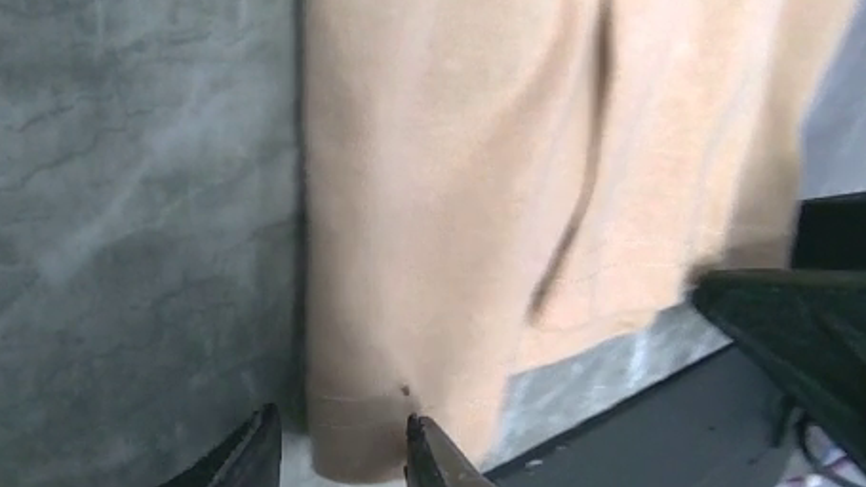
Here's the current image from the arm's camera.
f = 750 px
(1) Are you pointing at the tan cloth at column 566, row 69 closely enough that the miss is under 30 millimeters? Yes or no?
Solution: No
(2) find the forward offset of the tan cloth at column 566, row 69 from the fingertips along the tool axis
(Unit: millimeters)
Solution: It's 59 millimeters.
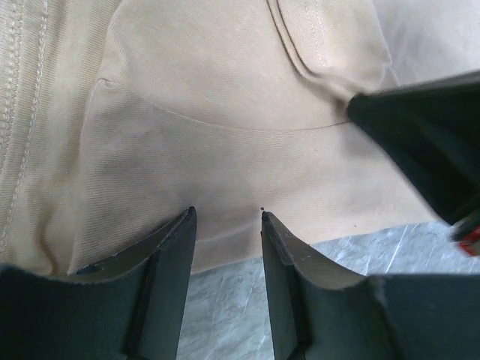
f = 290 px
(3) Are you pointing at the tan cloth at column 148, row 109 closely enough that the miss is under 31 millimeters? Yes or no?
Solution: No
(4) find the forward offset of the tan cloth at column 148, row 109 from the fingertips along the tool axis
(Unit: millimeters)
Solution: It's 25 millimeters.
